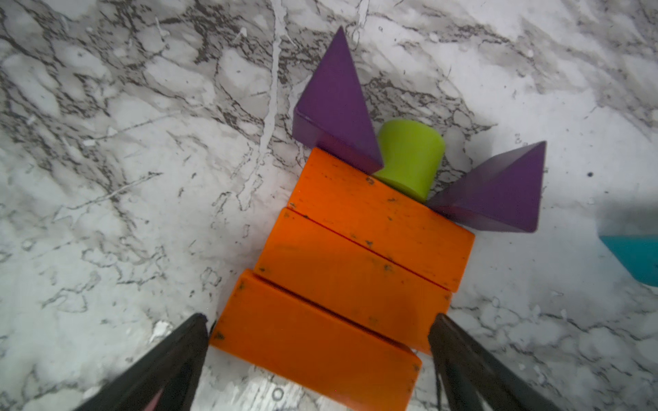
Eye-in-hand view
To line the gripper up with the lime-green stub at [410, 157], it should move two inches right and two inches up.
